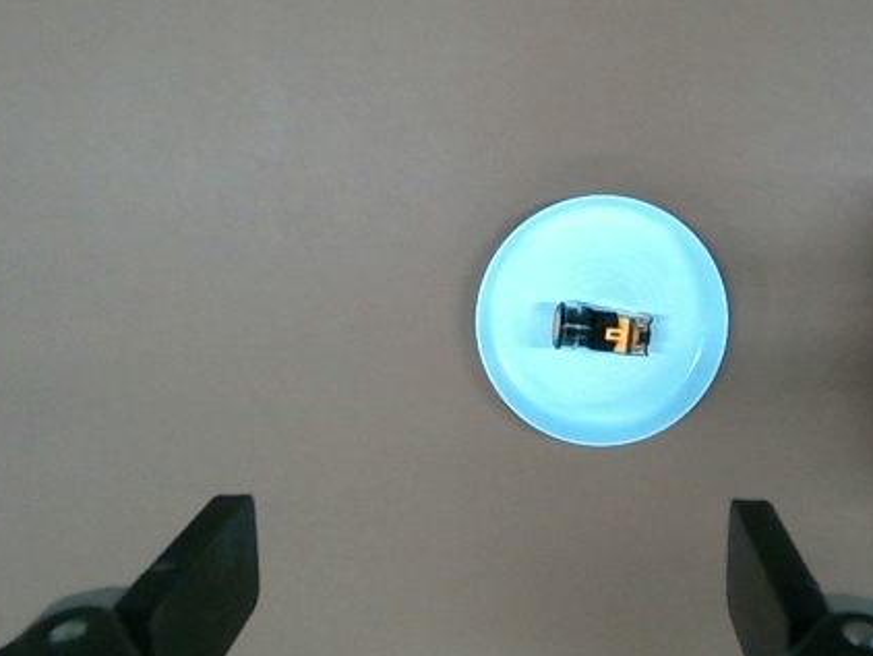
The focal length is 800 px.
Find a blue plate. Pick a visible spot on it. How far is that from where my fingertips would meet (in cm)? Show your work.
Where the fingertips would meet: pixel (492, 544), depth ≈ 16.4 cm
Blue plate: pixel (621, 253), depth ≈ 60.2 cm
Ahead = object depth - fingertip depth = 60.2 - 16.4 = 43.8 cm
Right of the fingertips ≈ 7.0 cm
Down from the fingertips ≈ -5.3 cm
Straight-line distance = sqrt(ahead^2 + right^2 + down^2) = sqrt(43.8^2 + 7.0^2 + (-5.3)^2) = 44.7 cm
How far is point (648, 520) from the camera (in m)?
0.617
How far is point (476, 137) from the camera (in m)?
0.604
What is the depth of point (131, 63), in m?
0.597
